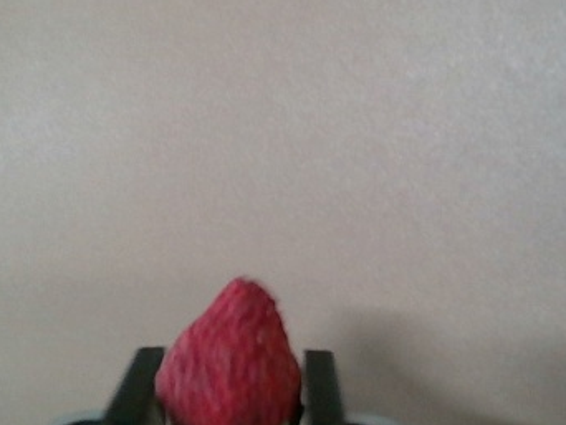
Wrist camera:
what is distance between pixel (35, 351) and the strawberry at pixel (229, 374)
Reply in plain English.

The Euclidean distance from pixel (35, 351) to the strawberry at pixel (229, 374) measures 175 millimeters.

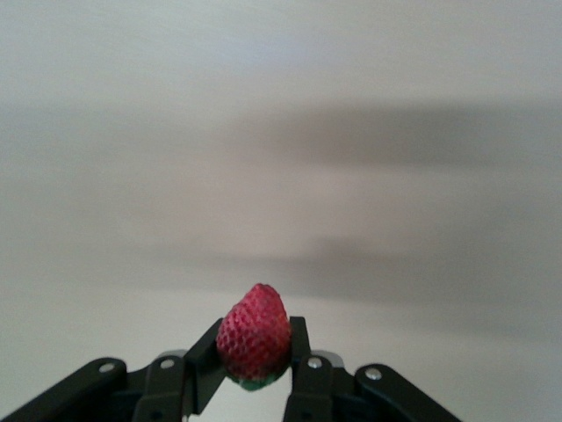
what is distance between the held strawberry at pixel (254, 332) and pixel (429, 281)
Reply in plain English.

The Euclidean distance from the held strawberry at pixel (254, 332) to pixel (429, 281) measures 138 millimeters.

